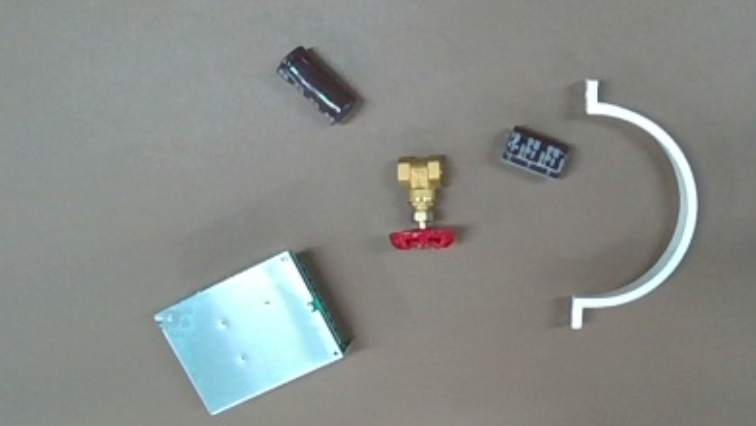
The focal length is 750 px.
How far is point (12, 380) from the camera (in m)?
0.680
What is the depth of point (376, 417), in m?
0.664
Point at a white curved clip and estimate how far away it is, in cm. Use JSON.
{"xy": [594, 107], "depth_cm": 57.4}
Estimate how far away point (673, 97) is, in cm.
59.3
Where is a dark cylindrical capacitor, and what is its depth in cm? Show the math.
Pixel: (302, 68)
Endpoints: (288, 56), (351, 113)
Size in pixels = sqrt((351 - 288)^2 + (113 - 56)^2) = 85 px
True size: about 6.5 cm
Depth = focal length * true size / size in pixels = 750 * 6.5 / 85 = 57.4 cm
